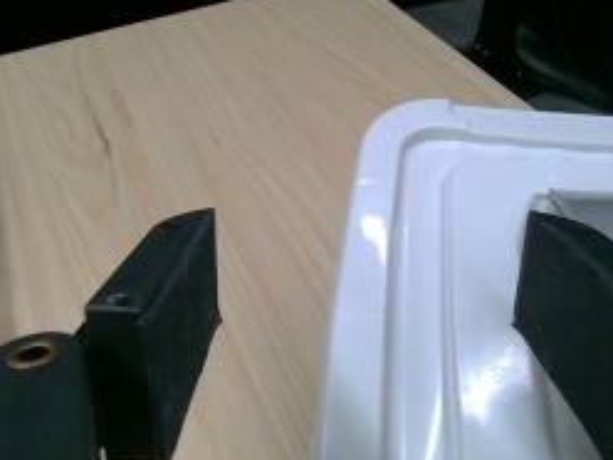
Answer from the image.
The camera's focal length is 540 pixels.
Q1. What's the distance from my viewpoint to pixel 100,349 in inches?
A1. Around 2.7 inches.

Q2. What's the distance from my viewpoint to pixel 448,362 in inches?
A2. Around 6.2 inches.

Q3. What's the distance from my viewpoint to pixel 122,65 in inches?
A3. Around 20.1 inches.

Q4. What's the distance from my viewpoint to pixel 503,30 in inches?
A4. Around 60.9 inches.

Q5. What's the distance from my viewpoint to pixel 70,196 in inches?
A5. Around 15.5 inches.

Q6. What's the distance from my viewpoint to pixel 258,285 in inches?
A6. Around 13.3 inches.

